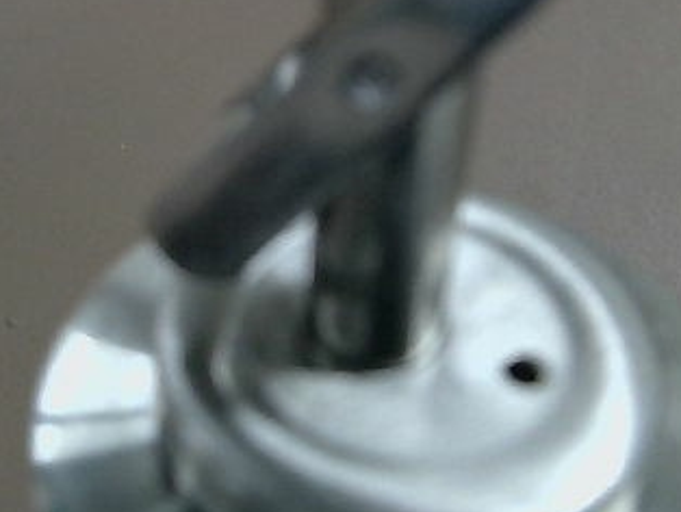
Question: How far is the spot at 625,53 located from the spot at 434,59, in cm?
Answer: A straight line from the spot at 625,53 to the spot at 434,59 would be 33.4cm long.

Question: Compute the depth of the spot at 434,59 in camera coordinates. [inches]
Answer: The camera sees the spot at 434,59 at a depth of 4.2in.

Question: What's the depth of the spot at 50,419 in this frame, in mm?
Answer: Along the camera's viewing axis, the spot at 50,419 is 160mm out.

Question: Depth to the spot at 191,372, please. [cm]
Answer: Measured from the camera, the spot at 191,372 is 14.2cm away.

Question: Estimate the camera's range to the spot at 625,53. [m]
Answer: From where the picture was taken, the spot at 625,53 is about 0.417m away.

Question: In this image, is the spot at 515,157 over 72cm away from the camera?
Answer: No

